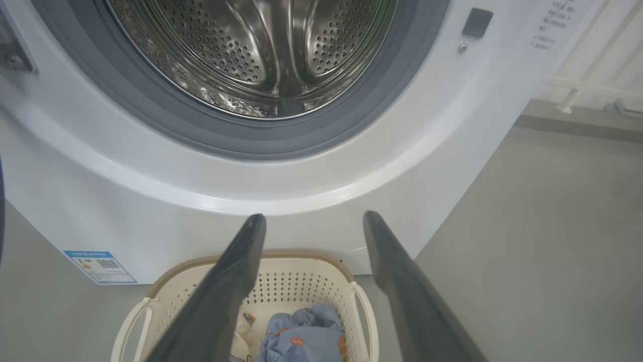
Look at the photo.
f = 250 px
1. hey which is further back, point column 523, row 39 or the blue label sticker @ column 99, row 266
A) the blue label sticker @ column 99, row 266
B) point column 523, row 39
A) the blue label sticker @ column 99, row 266
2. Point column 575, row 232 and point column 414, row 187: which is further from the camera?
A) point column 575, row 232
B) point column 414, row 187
A) point column 575, row 232
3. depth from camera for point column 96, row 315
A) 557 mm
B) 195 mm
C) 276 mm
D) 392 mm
D) 392 mm
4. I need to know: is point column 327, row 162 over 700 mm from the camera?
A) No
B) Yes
A) No
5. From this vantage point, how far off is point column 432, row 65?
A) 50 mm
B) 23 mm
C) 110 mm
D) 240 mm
D) 240 mm
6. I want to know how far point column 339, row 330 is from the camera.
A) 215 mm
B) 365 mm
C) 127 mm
B) 365 mm
